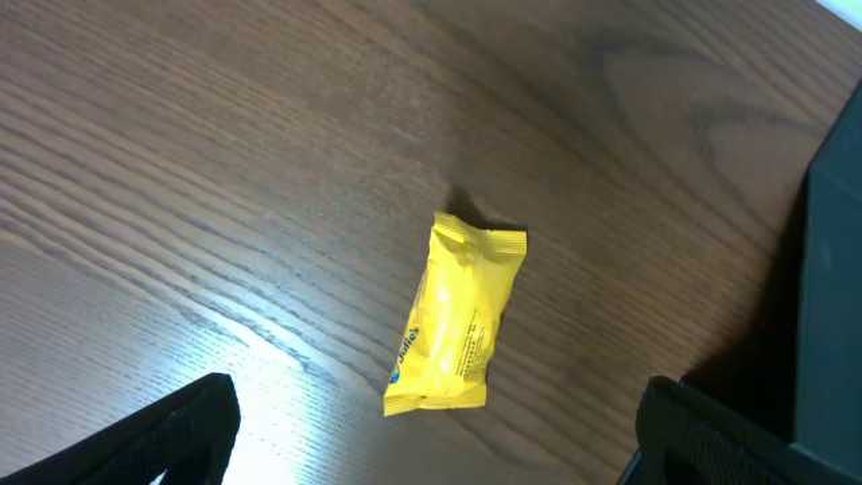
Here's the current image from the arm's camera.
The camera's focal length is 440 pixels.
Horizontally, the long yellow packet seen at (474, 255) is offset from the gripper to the right.
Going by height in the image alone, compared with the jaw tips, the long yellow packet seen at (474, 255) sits higher.
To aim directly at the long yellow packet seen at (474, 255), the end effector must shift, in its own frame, down.
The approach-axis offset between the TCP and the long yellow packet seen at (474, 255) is 5.6 in.
